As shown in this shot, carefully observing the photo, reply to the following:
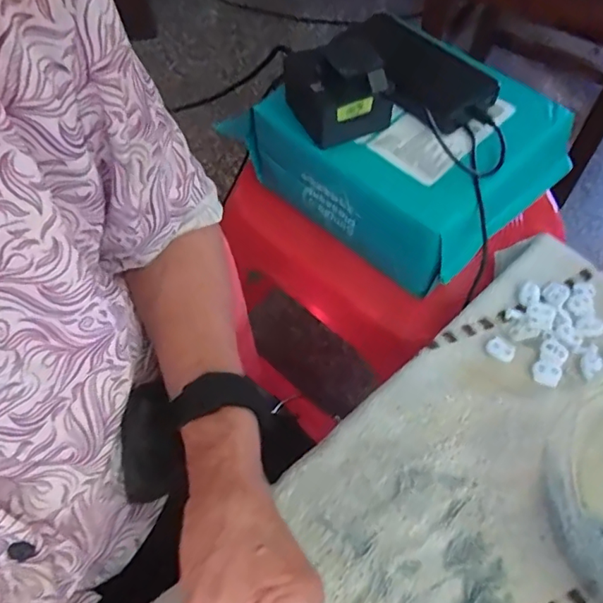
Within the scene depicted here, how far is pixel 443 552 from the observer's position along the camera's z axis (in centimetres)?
34.4

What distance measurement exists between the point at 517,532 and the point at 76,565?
28.0 cm

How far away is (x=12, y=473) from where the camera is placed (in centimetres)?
30.5

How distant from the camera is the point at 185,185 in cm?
36.7

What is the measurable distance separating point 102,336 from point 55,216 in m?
0.08

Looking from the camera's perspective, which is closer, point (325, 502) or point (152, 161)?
point (152, 161)

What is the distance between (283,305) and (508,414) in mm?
706

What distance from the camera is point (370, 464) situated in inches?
14.77

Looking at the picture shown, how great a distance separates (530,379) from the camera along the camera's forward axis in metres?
0.40

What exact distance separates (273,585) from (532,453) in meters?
0.21

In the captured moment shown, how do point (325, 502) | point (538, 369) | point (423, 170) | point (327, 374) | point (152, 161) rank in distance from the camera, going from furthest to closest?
point (327, 374) > point (423, 170) > point (538, 369) > point (325, 502) > point (152, 161)

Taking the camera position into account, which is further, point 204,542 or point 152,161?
point 152,161

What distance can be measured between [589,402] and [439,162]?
22.5cm

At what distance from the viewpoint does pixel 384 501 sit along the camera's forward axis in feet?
1.19

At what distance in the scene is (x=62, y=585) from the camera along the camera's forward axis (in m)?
0.32

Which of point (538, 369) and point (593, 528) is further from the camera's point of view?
point (538, 369)

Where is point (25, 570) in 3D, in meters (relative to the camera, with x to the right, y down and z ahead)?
(-0.161, 0.157, 0.319)

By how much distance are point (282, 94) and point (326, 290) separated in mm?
182

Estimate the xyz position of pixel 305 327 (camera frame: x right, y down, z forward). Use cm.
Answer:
(1.0, 5.1, 104.4)

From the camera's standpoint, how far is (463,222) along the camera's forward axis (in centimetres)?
43.0

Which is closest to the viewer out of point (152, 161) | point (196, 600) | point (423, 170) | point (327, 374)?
point (196, 600)

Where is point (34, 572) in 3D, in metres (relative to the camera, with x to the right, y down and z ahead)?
(-0.155, 0.158, 0.319)

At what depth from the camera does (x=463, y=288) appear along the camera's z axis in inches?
19.85
